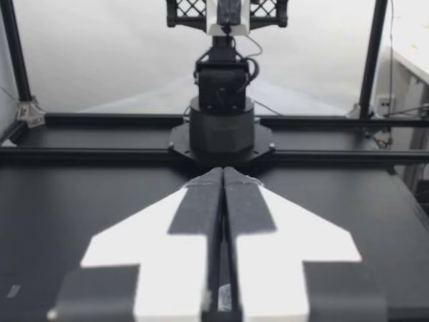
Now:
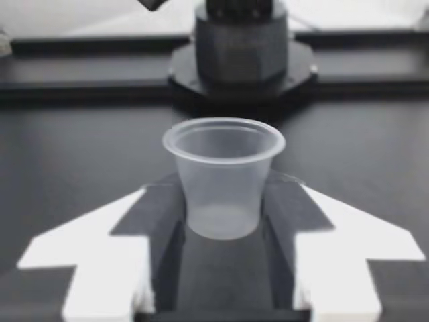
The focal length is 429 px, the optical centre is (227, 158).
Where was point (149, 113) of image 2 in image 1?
[156, 173]
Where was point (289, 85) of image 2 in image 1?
[255, 155]
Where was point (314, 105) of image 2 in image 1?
[272, 170]
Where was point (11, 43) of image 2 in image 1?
[45, 116]
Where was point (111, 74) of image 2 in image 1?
[125, 143]
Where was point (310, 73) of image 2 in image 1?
[269, 148]
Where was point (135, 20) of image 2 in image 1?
[139, 100]
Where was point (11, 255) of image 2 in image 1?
[73, 261]
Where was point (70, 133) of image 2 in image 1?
[100, 185]
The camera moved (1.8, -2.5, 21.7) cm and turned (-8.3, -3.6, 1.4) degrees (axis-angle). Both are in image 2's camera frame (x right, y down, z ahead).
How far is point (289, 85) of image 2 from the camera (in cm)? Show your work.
Same point in image 1: (255, 155)
Lens distortion: small
Without the rotation = (255, 155) rotated by (8.3, 3.6, -1.4) degrees = (282, 91)
Shift in x = 282 - 289 = -7 px, too small to triangulate
Depth by eye ≈ 51.1 cm
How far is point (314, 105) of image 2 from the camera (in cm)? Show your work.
Same point in image 1: (272, 170)
Lens distortion: small
Without the rotation = (272, 170) rotated by (8.3, 3.6, -1.4) degrees = (299, 106)
Shift in x = 299 - 314 = -15 px
Pixels from centre = 299 - 227 = 72 px
Depth = (focal length * move right - pixels from centre * move ahead) / shift = (429 * 1.8 - 72 * 21.7) / (-15) = (772.2 - 1562.4) / (-15) = -790.2 / (-15) = 52.7 cm
